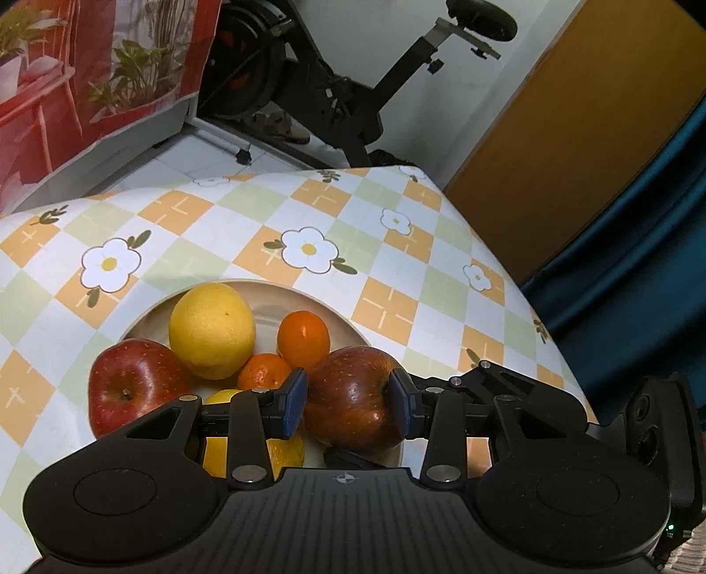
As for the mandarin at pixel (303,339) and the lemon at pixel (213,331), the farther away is the mandarin.
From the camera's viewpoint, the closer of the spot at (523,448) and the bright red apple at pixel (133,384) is the spot at (523,448).
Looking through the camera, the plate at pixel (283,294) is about nine inches away.
